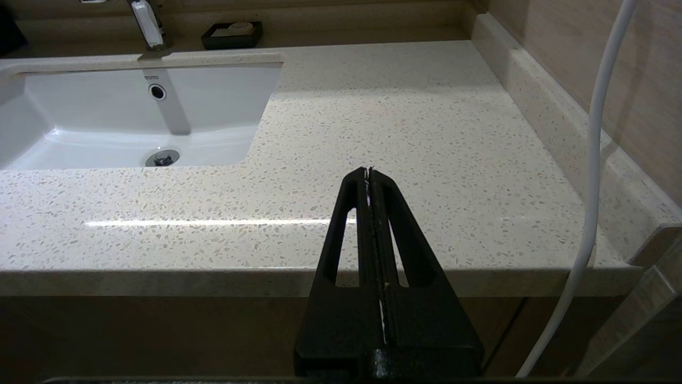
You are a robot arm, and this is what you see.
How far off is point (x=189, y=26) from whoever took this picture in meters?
0.631 m.
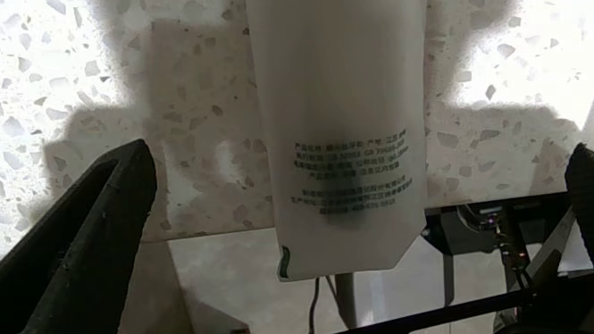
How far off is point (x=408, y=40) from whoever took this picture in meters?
0.117 m.
